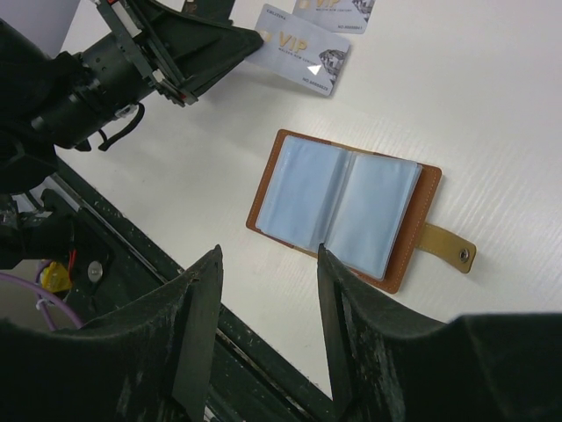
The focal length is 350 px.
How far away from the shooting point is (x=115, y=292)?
17.20 inches

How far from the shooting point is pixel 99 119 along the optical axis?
0.985ft

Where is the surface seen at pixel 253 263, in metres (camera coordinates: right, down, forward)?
(-0.030, 0.050, 0.344)

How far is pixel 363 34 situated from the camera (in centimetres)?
31.3

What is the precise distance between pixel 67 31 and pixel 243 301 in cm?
60.2

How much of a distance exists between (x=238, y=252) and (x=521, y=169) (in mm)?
253

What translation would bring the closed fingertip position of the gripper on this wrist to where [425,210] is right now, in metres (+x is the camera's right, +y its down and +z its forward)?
(0.114, -0.021, 0.112)

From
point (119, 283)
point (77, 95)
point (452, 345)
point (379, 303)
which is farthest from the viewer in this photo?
point (119, 283)

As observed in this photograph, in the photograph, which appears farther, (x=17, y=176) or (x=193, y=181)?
(x=193, y=181)

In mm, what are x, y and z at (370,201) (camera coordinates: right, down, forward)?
(70, -9, 280)

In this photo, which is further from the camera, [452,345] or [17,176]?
[17,176]

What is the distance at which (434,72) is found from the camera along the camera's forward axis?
28.0 centimetres

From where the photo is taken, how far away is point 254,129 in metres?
0.361

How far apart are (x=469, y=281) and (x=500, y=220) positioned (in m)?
0.050

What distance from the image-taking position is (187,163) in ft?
1.318

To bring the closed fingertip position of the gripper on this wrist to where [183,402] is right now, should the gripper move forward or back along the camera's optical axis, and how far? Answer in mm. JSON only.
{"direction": "back", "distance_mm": 59}

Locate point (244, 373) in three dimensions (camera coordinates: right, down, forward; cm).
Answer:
(-3.8, 15.7, 33.7)

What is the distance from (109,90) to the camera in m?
0.287

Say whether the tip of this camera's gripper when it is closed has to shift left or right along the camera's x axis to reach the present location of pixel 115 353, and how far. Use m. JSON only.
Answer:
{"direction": "left", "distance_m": 0.021}

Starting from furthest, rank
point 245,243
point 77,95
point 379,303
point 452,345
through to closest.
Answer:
point 245,243
point 77,95
point 379,303
point 452,345

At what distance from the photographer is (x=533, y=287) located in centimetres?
23.3

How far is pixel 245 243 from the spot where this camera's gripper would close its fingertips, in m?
0.205

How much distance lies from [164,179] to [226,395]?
0.251 meters

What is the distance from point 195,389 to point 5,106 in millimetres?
273

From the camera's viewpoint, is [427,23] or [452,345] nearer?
[452,345]

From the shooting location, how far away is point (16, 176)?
299 mm

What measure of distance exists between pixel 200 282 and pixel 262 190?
23.9 cm
